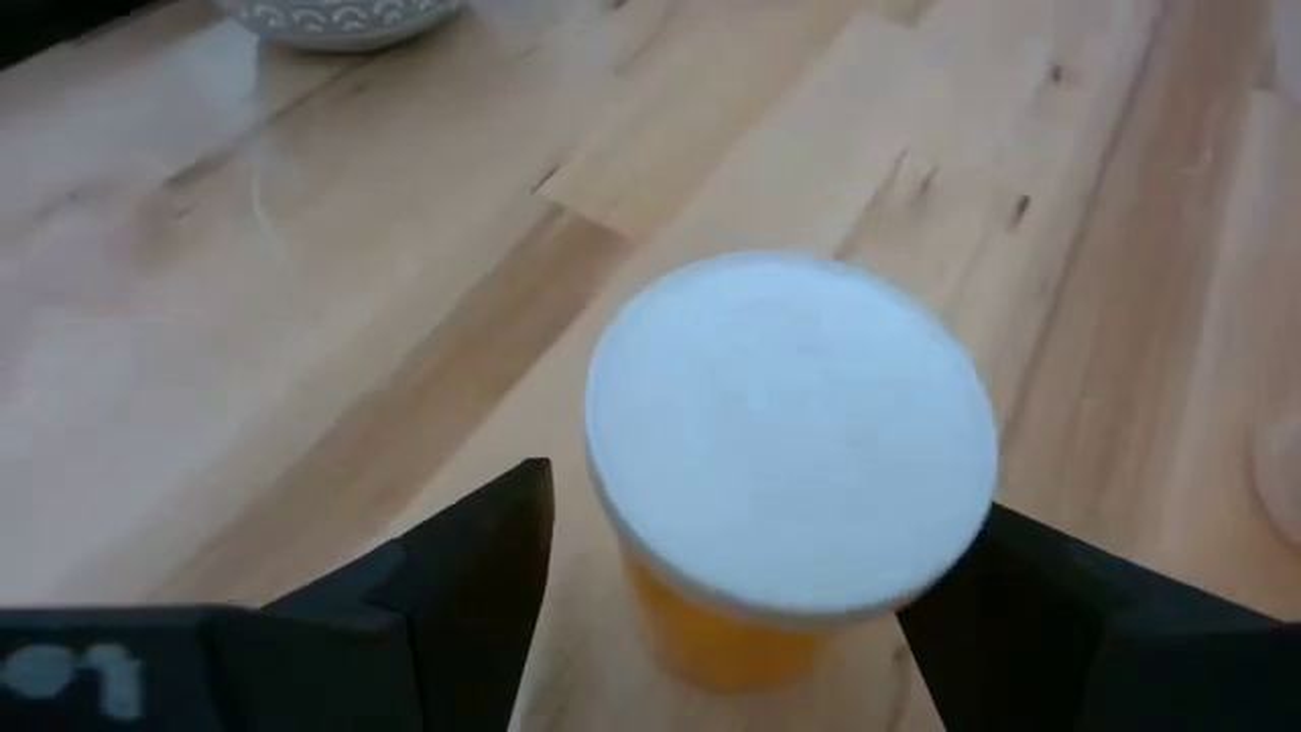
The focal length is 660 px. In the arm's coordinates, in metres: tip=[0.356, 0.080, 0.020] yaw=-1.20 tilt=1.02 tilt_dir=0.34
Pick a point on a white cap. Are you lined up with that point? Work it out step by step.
White cap: pixel (793, 434)
Where the gripper would land, going straight down: (716, 488)
Offset right in the picture ≈ 0.003 m
Offset up in the picture ≈ -0.013 m, ignoring height (the point only appears above the landing spot because of the viewpoint)
Picture right, in the arm's axes = (cos(yaw), sin(yaw)) = (cos(-1.20), sin(-1.20)) = (0.362, -0.932)
Picture up, in the arm's axes = (-sin(yaw), cos(yaw)) = (0.932, 0.362)
Move = offset right × picture right + offset up × picture up = 0.003 × (0.362, -0.932) + (-0.013) × (0.932, 0.362) = (-0.011, -0.008) m
New position = tip + move = (0.356, 0.080) + (-0.011, -0.008) = (0.345, 0.072) m
Length of the move = √((-0.011)² + (-0.008)²) = 0.014 m
Lined up (within 0.02 m)? 0.014 < 0.02, so yes
